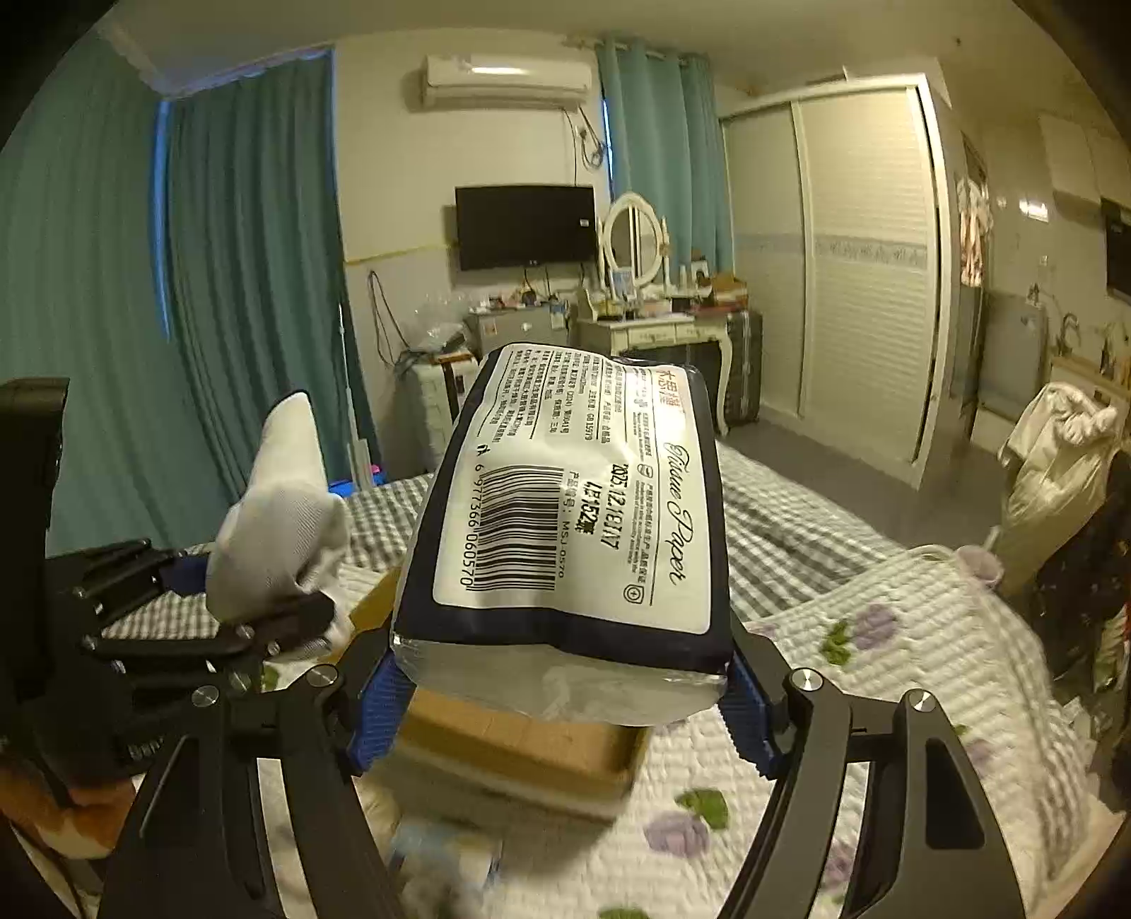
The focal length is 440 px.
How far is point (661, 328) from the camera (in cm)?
199.1
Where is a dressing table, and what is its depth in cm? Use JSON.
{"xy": [657, 332], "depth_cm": 198.9}
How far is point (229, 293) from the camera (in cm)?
147.4
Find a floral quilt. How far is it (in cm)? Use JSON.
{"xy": [905, 678], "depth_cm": 22.5}
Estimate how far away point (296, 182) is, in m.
1.402
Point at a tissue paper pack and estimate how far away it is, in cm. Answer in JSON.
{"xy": [579, 509], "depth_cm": 9.0}
